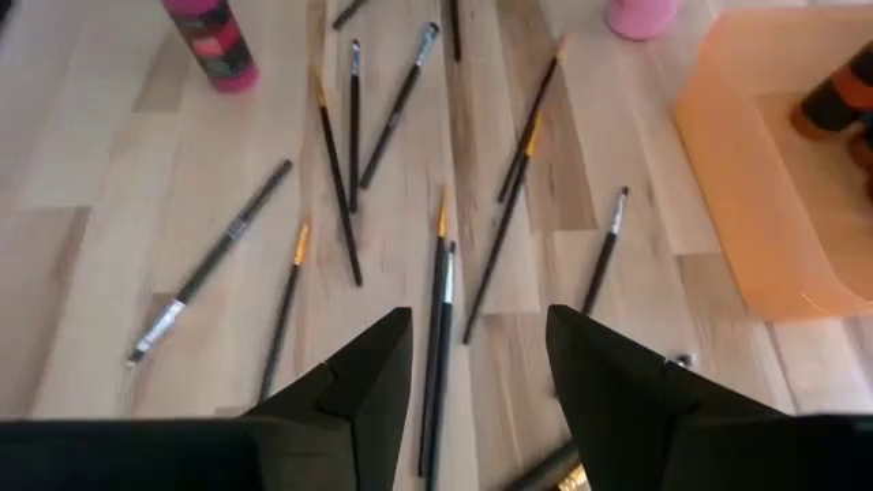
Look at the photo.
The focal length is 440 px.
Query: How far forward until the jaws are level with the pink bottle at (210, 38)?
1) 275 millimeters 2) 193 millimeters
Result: 2
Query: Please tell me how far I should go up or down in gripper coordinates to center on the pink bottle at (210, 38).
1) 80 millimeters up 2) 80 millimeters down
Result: 1
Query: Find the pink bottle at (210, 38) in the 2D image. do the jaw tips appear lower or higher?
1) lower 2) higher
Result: 1
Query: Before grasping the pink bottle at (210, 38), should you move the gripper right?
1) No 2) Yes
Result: 1
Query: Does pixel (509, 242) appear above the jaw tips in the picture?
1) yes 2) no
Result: 1
